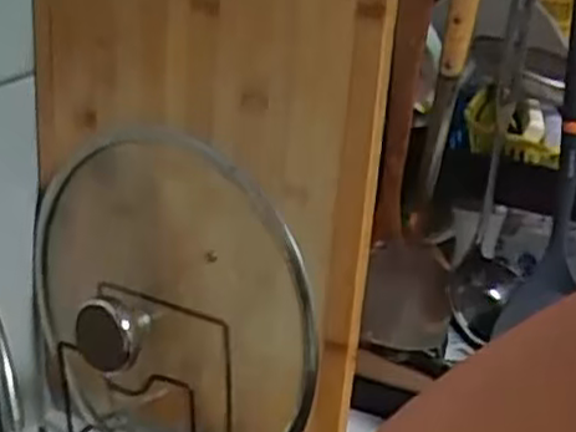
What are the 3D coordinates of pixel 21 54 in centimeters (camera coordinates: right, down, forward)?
(-22.3, -13.7, 75.3)

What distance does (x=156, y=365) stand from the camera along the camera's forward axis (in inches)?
28.70

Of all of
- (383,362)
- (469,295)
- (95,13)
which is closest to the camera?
(95,13)

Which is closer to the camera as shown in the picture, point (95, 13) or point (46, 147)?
point (95, 13)

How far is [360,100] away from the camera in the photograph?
0.54m

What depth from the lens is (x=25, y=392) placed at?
79.4 centimetres

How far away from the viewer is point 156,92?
670mm

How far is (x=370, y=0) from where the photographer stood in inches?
23.65

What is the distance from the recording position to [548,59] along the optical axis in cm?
79.1

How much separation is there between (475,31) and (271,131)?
0.694 feet

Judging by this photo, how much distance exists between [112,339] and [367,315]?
0.23 m

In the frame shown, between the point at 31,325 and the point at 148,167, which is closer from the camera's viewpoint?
the point at 148,167

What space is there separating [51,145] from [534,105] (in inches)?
16.47

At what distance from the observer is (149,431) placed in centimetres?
79.9

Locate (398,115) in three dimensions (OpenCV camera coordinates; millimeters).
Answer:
(95, -87, 733)

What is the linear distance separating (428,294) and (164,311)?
0.24m

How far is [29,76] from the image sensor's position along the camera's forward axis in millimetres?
740

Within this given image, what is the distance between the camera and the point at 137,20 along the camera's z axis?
2.104ft

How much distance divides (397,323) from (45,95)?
1.194 ft

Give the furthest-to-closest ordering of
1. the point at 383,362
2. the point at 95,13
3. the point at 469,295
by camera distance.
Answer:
the point at 383,362 > the point at 469,295 > the point at 95,13

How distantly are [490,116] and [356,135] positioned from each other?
0.850 feet

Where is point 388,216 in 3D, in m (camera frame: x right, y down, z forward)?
(0.090, 0.000, 0.756)
